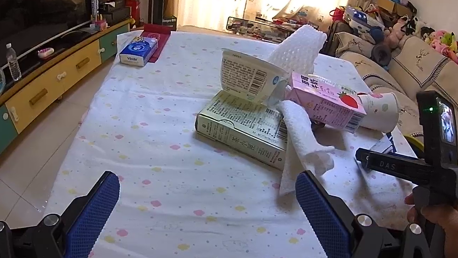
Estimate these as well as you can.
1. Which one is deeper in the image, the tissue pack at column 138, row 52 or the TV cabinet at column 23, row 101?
The TV cabinet.
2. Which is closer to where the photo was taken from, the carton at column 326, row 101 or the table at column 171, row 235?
The table.
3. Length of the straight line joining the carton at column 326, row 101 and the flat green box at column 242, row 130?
0.12 m.
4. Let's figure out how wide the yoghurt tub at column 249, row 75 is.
0.05 m.
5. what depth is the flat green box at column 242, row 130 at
0.24 m.
